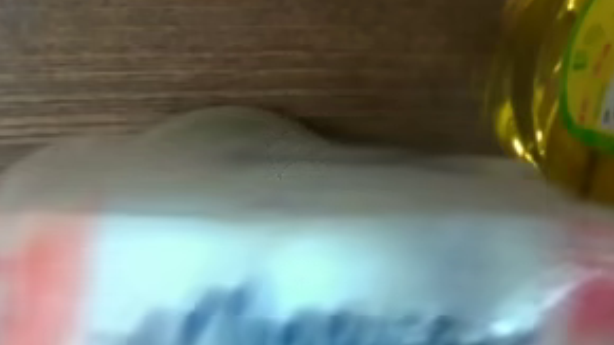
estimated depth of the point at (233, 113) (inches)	6
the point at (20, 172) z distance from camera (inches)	6
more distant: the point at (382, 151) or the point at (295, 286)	point at (382, 151)
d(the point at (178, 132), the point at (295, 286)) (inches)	4
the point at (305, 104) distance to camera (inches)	6
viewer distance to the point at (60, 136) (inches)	6
